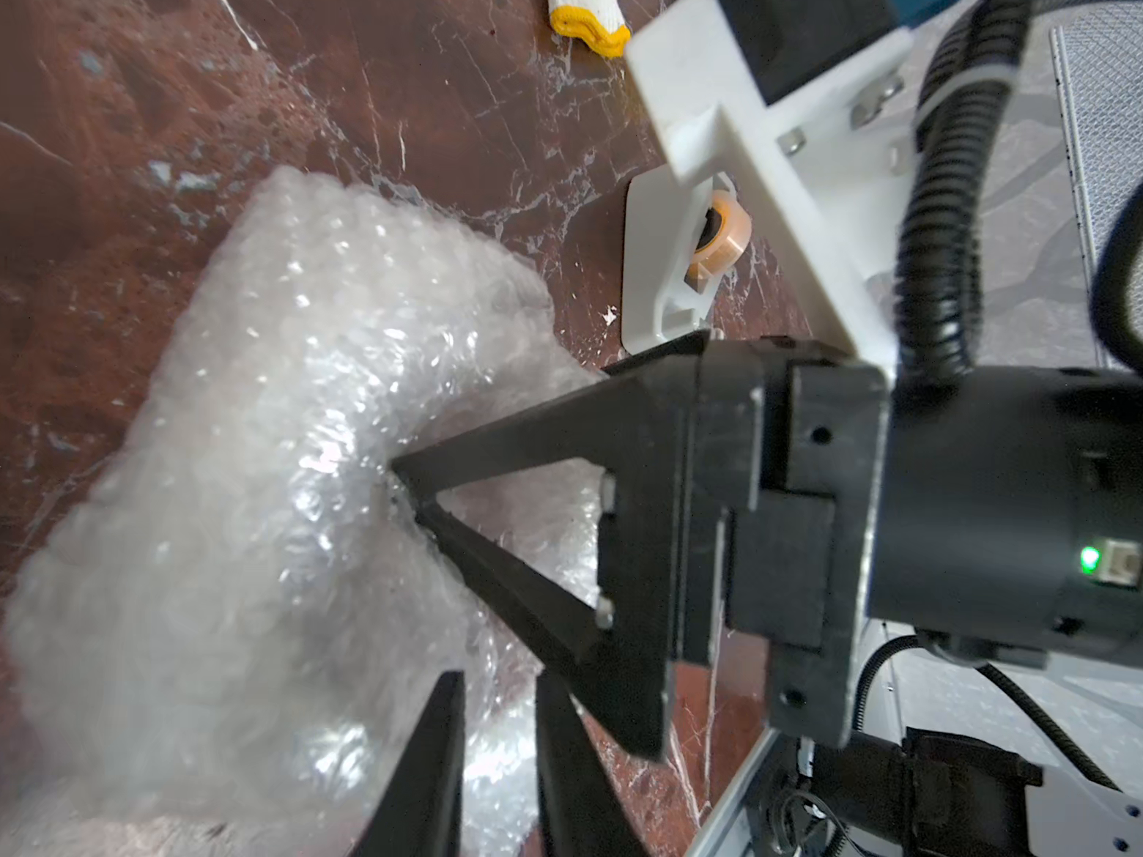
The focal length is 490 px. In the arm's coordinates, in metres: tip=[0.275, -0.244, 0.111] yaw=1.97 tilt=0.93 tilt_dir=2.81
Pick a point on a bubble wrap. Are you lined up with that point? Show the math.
Bubble wrap: pixel (241, 614)
Going straight down, the gripper lands at: (434, 666)
Gap right in the image ≈ -0.041 m
Gap up in the image ≈ 0.016 m
Image right, in the arm's axes = (cos(yaw), sin(yaw)) = (cos(1.97), sin(1.97)) = (-0.389, 0.921)
Image up, in the arm's axes = (-sin(yaw), cos(yaw)) = (-0.921, -0.389)
Move = gap right · image right + gap up · image up = -0.041 · (-0.389, 0.921) + 0.016 · (-0.921, -0.389) = (0.001, -0.044) m
Target = tip + move = (0.275, -0.244) + (0.001, -0.044) = (0.276, -0.288) m
Distance to move = √(0.001² + (-0.044)²) = 0.044 m
Lined up (within 0.02 m)? 0.044 ≥ 0.02, so no
